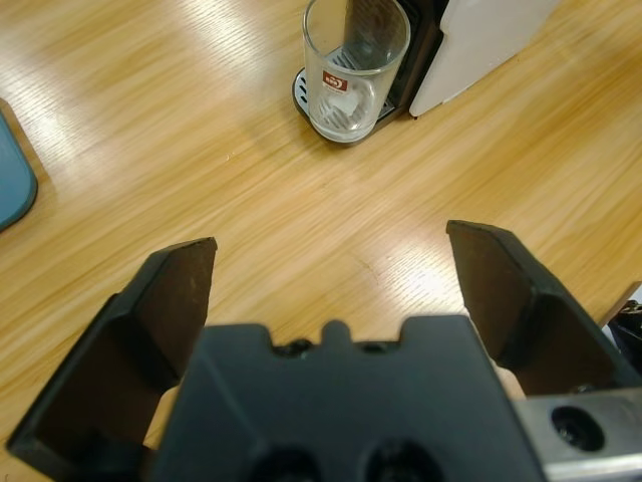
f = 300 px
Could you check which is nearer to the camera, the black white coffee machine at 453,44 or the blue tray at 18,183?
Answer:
the black white coffee machine
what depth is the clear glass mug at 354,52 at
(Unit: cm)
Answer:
roughly 27.0 centimeters
